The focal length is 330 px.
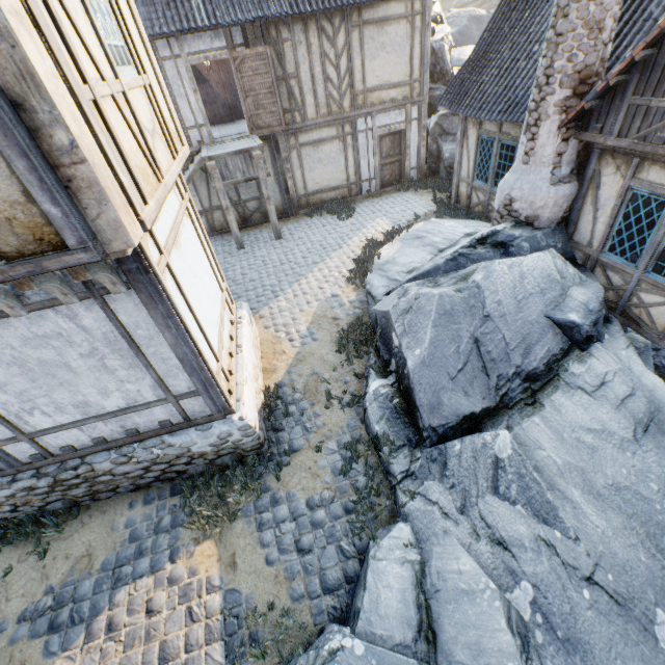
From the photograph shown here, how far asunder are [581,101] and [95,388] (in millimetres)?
8876

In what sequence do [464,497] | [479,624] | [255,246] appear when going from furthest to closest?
[255,246] > [464,497] > [479,624]

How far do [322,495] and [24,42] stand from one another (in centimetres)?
543

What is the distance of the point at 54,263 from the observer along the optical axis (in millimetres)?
2621

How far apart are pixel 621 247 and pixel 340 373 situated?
19.3 ft

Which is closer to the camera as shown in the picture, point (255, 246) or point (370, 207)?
point (255, 246)

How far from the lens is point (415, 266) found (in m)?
8.41

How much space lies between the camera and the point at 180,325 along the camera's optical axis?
3953 millimetres

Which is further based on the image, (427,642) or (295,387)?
(295,387)

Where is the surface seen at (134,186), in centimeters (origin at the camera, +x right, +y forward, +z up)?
(-183, 308, 135)

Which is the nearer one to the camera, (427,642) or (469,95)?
(427,642)

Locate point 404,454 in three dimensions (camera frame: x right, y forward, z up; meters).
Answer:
(1.11, 5.10, -1.87)

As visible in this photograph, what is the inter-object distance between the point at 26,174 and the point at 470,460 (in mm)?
5512

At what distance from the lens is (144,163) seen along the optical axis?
11.5 feet

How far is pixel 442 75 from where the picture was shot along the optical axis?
15219mm

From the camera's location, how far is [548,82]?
606 centimetres

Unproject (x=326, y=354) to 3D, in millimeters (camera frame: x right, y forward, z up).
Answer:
(-125, 7246, -487)

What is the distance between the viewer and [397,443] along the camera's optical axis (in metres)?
5.24

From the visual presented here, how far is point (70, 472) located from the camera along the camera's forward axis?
16.0 feet

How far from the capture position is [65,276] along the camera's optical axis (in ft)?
10.9

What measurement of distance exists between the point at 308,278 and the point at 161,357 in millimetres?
6021

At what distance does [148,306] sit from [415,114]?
43.1ft

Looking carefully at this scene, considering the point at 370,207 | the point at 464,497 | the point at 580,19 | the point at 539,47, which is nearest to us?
the point at 464,497
